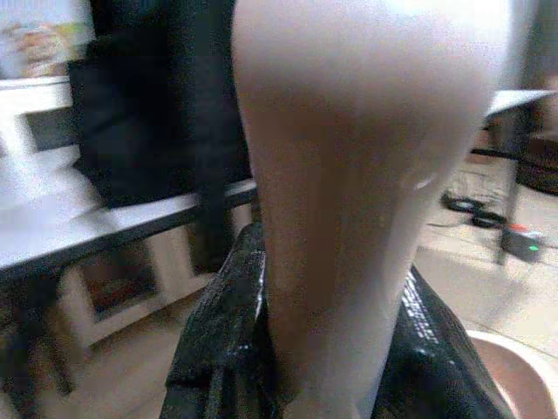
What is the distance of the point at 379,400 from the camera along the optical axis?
59 mm

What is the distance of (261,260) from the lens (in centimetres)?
6.7

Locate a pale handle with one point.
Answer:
(348, 175)

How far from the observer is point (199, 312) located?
0.202 ft

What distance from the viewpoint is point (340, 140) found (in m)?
0.05

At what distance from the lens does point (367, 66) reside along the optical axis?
43 mm

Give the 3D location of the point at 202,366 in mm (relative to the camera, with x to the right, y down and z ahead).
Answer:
(-12, 24, 54)

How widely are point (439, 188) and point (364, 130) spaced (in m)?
0.02

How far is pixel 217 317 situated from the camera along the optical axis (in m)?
0.06

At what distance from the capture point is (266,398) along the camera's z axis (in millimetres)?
60

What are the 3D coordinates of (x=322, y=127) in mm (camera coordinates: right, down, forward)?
(5, -11, 48)

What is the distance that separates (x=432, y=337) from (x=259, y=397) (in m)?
0.03

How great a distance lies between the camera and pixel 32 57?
3.064ft
